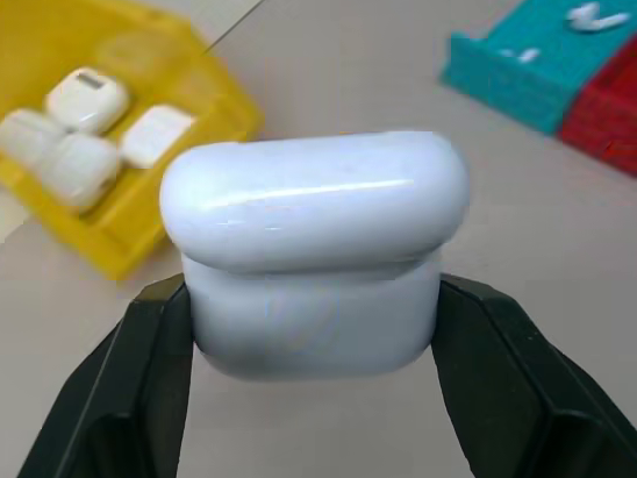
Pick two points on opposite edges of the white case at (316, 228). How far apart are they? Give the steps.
Real span ≈ 4.5 cm
Edge pixels: (310, 139), (327, 378)
Span in the image = √((327 - 310)² + (378 - 139)²) = 240 px
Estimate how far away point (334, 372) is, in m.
0.089
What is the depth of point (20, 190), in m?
0.184
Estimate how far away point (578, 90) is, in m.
0.214
